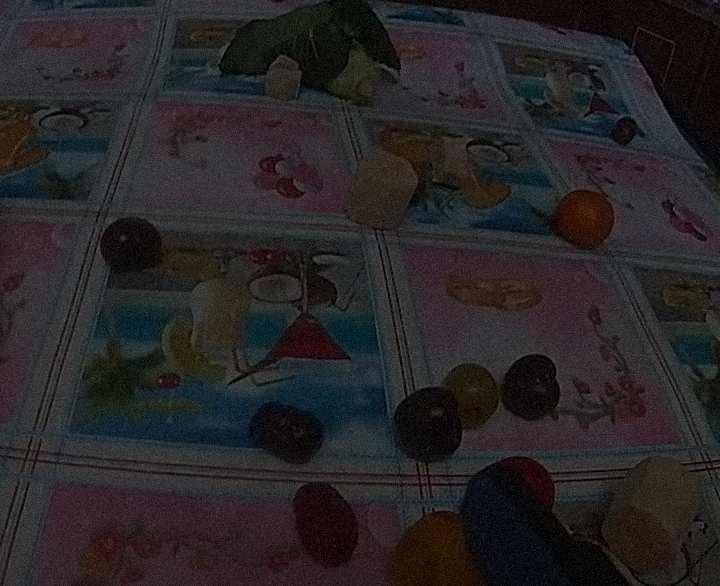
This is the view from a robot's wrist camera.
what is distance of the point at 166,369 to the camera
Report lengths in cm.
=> 25.4
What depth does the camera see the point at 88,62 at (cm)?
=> 46.2
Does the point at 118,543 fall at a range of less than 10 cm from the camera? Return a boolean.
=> False
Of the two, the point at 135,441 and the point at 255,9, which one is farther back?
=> point at 255,9
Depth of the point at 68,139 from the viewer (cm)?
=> 37.2
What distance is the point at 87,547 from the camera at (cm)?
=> 18.9
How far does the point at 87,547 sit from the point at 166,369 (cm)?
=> 8.4
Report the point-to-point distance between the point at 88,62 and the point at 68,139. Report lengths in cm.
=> 12.8
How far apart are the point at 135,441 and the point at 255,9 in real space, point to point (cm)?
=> 44.7
